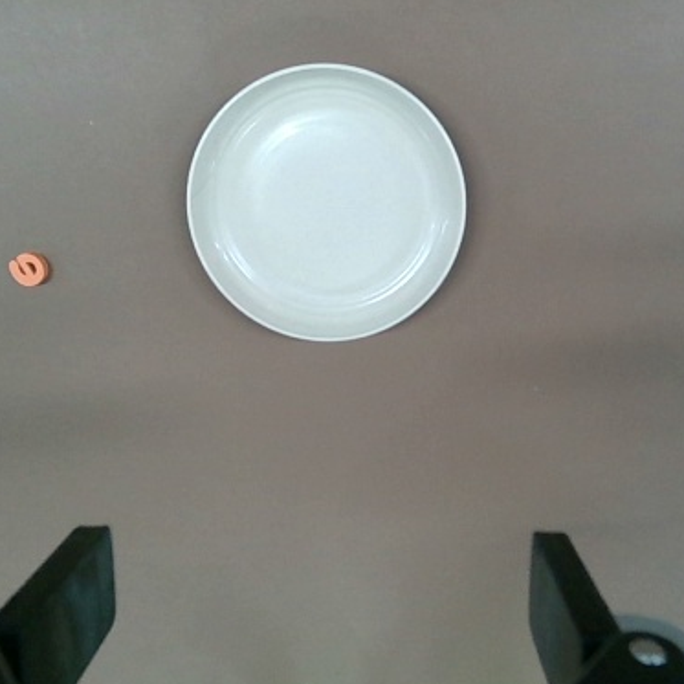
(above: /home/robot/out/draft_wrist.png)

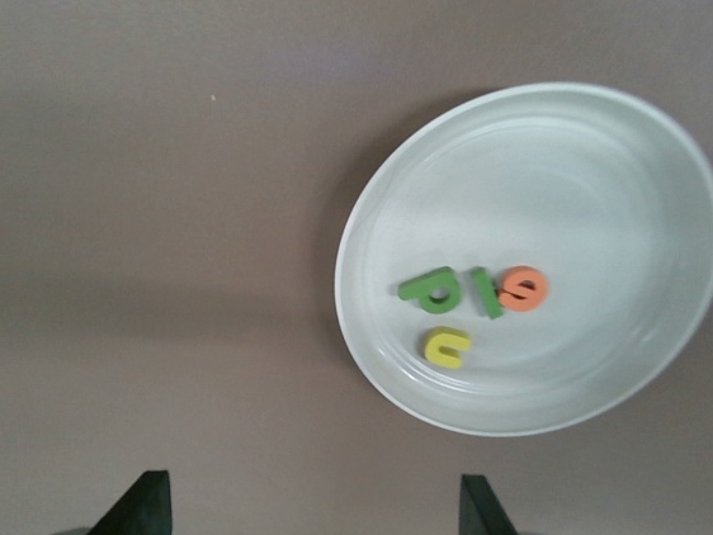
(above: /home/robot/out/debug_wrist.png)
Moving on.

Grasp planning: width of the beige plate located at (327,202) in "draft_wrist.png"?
19.8cm
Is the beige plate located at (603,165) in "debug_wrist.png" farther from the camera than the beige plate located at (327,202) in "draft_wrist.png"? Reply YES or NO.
NO
